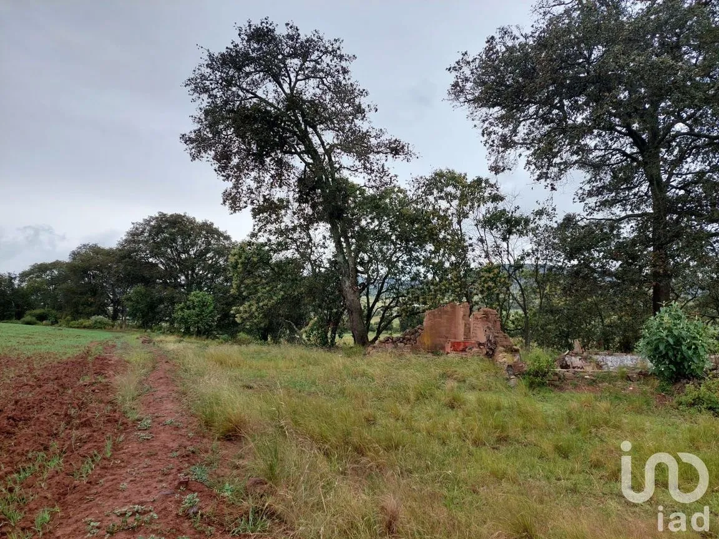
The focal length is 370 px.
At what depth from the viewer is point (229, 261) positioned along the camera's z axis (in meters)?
19.5

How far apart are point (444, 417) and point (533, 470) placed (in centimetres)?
168

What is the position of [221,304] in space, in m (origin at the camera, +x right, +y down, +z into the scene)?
(-10.76, 2.75, 28.78)

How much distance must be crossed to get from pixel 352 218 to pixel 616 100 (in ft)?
34.0

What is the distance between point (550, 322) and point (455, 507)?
1909cm

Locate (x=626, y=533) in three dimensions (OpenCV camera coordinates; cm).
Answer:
(190, 187, 262)

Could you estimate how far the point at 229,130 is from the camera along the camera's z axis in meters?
15.9

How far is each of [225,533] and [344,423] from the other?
2.13 meters

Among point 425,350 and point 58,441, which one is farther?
point 425,350

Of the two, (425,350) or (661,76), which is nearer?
(661,76)

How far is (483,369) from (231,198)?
13.5m

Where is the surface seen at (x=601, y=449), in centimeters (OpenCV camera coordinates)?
(288, 215, 441)

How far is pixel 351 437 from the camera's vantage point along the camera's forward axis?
4.34 meters

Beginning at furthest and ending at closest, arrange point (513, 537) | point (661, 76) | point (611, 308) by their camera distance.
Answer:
1. point (611, 308)
2. point (661, 76)
3. point (513, 537)

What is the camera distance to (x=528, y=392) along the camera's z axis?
285 inches

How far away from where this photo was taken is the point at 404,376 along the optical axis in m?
7.96

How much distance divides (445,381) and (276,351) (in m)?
7.35

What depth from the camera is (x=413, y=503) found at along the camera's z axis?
296 centimetres

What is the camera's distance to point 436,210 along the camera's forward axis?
17516 mm

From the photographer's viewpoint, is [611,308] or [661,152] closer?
[661,152]

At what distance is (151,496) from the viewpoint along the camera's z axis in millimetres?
3041

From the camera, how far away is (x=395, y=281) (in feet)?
58.8

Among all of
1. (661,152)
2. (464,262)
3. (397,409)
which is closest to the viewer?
(397,409)
